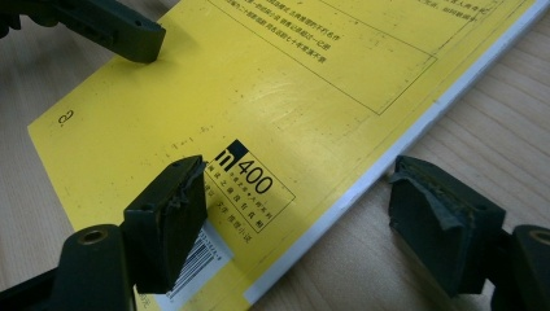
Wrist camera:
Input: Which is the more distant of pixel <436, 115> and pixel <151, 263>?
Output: Pixel <436, 115>.
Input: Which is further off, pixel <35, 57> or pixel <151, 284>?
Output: Pixel <35, 57>.
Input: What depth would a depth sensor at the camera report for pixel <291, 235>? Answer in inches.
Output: 4.3 inches.
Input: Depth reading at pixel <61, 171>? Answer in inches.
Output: 6.0 inches.
